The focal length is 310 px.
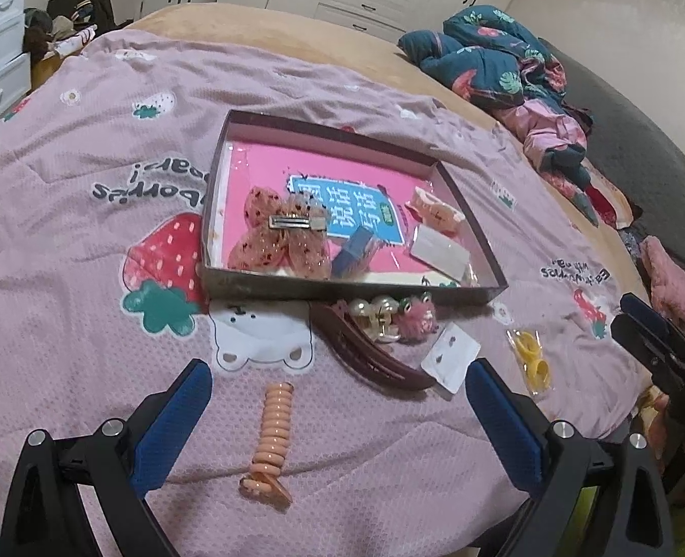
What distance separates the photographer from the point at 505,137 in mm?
746

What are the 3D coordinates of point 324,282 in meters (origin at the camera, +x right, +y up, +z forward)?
(-0.013, -0.003, 0.225)

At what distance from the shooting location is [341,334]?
0.741 feet

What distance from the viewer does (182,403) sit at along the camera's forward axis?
0.09 m

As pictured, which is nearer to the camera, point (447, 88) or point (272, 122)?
point (272, 122)

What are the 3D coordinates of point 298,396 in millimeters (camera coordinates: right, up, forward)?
(-30, -80, 200)

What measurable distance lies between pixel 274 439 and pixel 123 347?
0.381 feet

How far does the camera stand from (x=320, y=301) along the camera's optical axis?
248mm

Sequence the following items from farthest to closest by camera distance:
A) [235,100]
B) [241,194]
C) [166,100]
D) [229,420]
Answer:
[235,100] > [166,100] > [241,194] > [229,420]

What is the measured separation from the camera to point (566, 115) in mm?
808

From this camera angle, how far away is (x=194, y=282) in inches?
8.75

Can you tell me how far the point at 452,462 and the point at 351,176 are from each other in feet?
1.08

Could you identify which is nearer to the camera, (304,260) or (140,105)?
(304,260)

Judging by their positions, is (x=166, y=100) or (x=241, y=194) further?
(x=166, y=100)

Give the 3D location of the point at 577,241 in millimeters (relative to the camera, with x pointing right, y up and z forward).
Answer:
(530, 83, 554)

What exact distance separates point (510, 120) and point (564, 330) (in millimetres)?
1001

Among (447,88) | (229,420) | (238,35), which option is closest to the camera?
(229,420)

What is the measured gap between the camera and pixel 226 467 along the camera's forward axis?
0.15 meters

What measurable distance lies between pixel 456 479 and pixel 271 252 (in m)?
0.24

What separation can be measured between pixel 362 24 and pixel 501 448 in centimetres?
289.0

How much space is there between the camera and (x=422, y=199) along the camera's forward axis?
360 mm

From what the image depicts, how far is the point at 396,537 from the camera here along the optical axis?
156mm

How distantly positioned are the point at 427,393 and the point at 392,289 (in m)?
0.09
